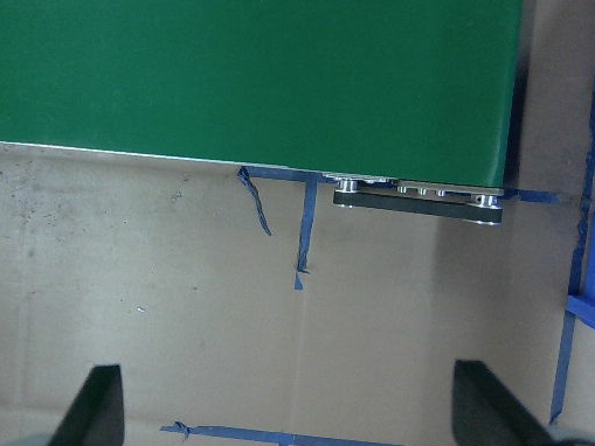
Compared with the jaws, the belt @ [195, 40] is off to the left.
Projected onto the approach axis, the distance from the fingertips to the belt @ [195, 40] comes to 257 mm.
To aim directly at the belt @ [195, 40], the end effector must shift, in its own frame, up.
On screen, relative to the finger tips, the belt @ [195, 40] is higher.
